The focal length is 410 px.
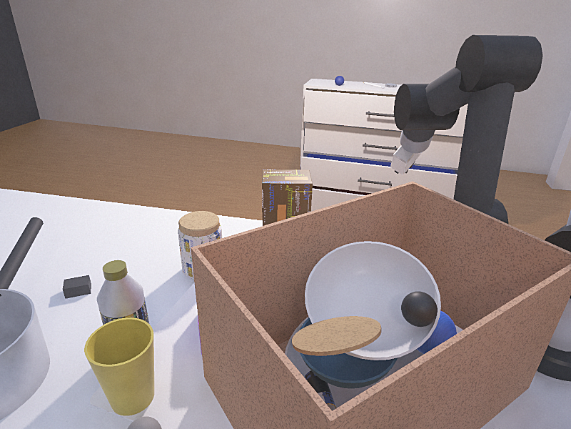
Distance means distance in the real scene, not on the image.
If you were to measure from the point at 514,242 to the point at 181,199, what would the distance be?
2183 millimetres

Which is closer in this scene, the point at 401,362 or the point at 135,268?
the point at 401,362

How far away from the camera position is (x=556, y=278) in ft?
1.43

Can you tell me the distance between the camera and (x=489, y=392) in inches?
18.65

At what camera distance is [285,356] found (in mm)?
334

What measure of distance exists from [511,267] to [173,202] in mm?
2160

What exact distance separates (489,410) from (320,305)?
0.25 metres

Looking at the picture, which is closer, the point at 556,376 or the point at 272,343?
the point at 272,343

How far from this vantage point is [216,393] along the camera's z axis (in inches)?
21.27

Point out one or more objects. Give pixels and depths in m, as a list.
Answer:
- cup (130, 375): 0.483 m
- block (77, 287): 0.720 m
- coaster (336, 335): 0.420 m
- bowl (372, 294): 0.527 m

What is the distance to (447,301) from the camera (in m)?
0.65

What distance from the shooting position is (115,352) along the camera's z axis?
53.9 cm

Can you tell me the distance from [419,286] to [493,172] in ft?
0.82

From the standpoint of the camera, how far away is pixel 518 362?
490 millimetres

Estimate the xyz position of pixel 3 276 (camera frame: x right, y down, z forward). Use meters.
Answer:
(-0.428, 0.094, 0.616)

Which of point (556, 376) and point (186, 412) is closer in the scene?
point (186, 412)

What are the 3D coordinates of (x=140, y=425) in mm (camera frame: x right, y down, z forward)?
(-167, 243, 469)

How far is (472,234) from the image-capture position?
58.4cm
